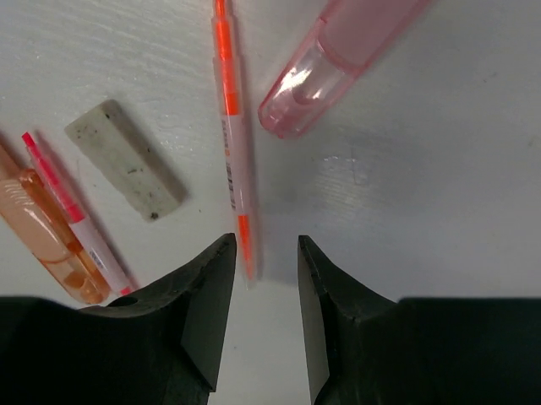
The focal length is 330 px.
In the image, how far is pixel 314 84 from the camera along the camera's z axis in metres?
0.127

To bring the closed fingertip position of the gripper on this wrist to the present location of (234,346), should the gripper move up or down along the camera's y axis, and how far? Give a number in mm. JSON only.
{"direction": "down", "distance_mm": 80}

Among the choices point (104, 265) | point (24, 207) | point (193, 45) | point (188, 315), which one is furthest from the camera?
point (104, 265)

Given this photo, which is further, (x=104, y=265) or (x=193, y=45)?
(x=104, y=265)

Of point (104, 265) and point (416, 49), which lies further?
point (104, 265)

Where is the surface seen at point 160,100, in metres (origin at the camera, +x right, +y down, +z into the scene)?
(-0.049, -0.041, 0.136)

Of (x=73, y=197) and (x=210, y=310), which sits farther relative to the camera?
(x=73, y=197)

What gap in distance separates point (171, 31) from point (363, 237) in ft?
0.424

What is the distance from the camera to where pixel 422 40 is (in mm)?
124

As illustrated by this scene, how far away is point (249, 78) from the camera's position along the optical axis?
0.131 meters

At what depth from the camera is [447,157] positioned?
150mm

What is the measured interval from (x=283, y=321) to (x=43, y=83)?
176mm

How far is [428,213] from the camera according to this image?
166 millimetres

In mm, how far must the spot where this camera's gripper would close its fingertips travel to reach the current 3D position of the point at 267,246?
29

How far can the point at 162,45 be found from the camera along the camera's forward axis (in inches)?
4.93

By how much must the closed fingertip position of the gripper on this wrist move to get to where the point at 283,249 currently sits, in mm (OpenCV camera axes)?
(9, 7, 29)

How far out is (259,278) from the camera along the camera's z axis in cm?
19.0

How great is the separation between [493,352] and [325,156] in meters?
0.123

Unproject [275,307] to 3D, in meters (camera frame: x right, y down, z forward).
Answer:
(-0.001, 0.066, 0.203)

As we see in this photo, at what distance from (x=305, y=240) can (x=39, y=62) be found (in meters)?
0.127

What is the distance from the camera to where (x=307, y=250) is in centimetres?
12.3

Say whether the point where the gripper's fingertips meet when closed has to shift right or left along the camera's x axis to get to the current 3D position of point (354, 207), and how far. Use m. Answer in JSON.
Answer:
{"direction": "right", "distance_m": 0.044}

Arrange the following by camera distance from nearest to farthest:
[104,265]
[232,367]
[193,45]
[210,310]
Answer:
[210,310]
[193,45]
[104,265]
[232,367]

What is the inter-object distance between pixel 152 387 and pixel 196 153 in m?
0.104

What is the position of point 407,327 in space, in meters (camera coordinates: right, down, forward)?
(0.014, 0.014, 0.037)

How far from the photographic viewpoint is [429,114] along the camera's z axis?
13.9 centimetres

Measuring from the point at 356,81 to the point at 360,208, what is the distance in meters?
0.062
